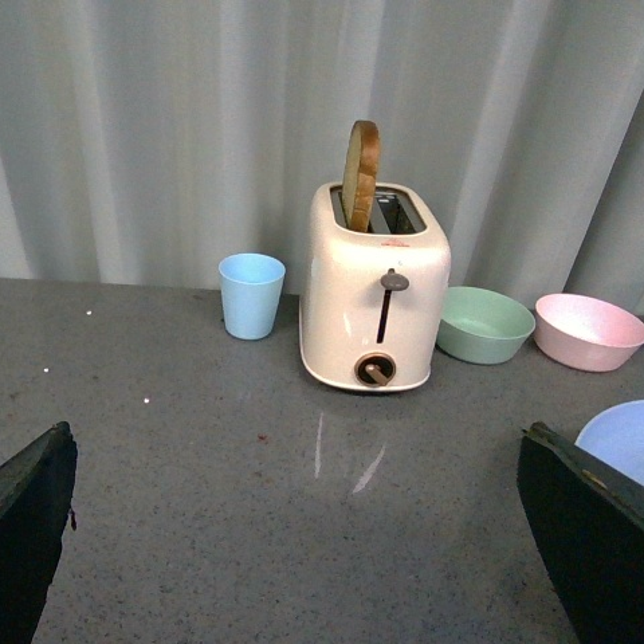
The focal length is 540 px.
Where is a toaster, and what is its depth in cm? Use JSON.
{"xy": [376, 282], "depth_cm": 48.0}
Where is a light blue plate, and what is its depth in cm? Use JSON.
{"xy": [632, 435], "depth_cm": 45.0}
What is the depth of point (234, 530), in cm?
40.9
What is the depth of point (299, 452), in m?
0.483
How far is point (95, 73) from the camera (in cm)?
59.4
